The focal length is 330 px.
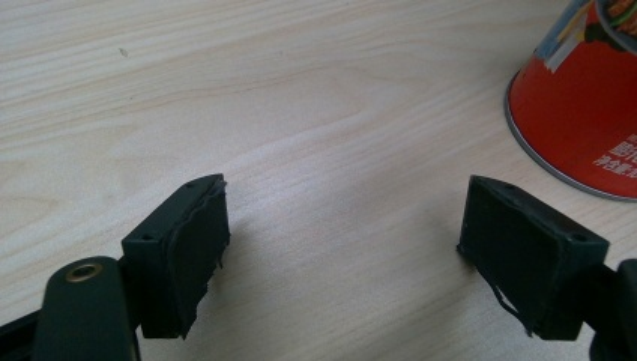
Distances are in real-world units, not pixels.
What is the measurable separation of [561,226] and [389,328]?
52 millimetres

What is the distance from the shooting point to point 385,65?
14.3 cm

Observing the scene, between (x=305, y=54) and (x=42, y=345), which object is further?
(x=305, y=54)

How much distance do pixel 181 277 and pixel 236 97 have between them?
3.49 inches

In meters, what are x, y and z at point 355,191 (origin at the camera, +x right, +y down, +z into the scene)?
(0.013, 0.004, 0.114)

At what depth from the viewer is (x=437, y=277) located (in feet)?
0.327

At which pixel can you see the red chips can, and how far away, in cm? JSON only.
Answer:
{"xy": [586, 113], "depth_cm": 9.8}

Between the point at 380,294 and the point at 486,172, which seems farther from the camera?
the point at 486,172

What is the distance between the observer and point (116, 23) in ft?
0.511

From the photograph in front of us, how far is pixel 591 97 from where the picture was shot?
9.6 cm

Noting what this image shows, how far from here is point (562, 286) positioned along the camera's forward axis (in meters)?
0.061

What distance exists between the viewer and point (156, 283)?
0.060 meters

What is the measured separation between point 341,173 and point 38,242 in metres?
0.102

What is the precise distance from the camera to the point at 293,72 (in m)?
0.141

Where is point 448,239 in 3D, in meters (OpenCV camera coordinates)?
(0.042, 0.019, 0.105)

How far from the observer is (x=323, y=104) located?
5.20 inches

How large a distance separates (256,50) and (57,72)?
86 mm

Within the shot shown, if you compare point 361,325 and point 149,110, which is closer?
point 361,325
